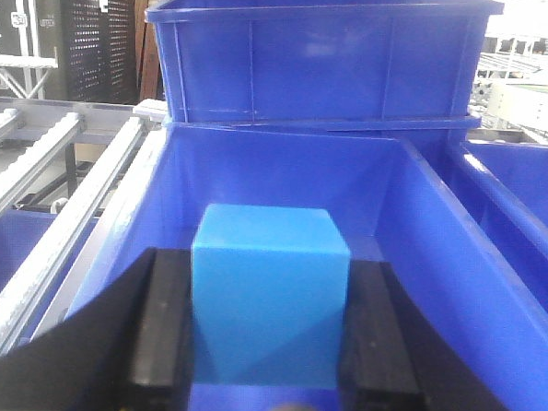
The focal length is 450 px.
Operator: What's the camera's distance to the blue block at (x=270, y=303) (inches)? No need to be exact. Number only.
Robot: 4
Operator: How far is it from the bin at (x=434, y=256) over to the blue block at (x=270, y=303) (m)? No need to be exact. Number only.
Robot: 0.45
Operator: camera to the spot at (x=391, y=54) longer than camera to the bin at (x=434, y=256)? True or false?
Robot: true
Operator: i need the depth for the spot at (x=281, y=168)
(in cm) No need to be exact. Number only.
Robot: 67
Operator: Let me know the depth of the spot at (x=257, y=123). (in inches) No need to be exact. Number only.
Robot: 26
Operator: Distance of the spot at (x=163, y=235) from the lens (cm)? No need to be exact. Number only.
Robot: 56
